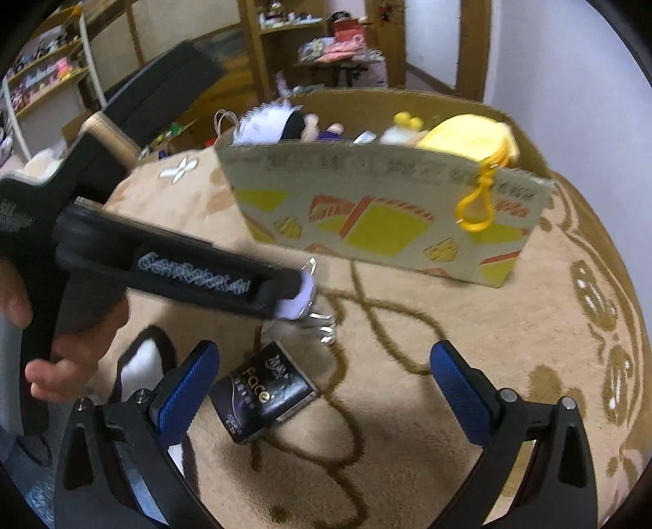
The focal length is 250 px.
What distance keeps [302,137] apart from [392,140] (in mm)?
100

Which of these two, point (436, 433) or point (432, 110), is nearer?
point (436, 433)

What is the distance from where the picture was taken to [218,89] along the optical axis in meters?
1.052

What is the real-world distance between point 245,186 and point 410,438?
0.721 ft

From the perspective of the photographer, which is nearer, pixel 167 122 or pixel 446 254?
pixel 167 122

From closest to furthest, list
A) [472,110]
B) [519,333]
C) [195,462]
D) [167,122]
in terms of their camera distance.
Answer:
[167,122] → [195,462] → [519,333] → [472,110]

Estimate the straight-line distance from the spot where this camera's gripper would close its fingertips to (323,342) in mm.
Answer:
50

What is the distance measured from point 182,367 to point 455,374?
10.7 centimetres

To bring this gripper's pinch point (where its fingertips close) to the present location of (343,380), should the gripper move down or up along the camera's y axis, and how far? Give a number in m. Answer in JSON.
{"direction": "down", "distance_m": 0.038}

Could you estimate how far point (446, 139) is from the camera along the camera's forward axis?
0.147 meters

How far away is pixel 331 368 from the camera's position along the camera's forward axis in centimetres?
16.4

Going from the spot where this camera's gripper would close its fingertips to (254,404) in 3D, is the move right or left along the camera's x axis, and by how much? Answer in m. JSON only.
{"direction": "left", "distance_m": 0.045}

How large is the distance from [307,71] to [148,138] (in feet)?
4.879

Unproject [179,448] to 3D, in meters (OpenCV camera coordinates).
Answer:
(-0.111, 0.136, 0.130)

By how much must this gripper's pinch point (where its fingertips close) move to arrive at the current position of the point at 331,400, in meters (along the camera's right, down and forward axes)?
(0.003, 0.050, 0.021)

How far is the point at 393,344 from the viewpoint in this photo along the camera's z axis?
16.9 centimetres

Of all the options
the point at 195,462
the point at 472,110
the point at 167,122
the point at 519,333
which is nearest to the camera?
the point at 167,122

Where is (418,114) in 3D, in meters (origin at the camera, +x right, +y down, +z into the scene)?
(0.097, -0.161, 0.212)

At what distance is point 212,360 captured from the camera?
0.099m

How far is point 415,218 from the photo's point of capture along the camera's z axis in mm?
157

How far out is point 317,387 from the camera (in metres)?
0.157

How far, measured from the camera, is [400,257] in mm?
195

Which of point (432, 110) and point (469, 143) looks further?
point (432, 110)

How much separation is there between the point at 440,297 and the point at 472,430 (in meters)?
0.132

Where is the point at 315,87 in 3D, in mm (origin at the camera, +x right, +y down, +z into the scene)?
(-55, -1026, 1143)

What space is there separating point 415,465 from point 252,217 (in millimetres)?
235

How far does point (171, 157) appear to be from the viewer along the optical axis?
44.1 centimetres
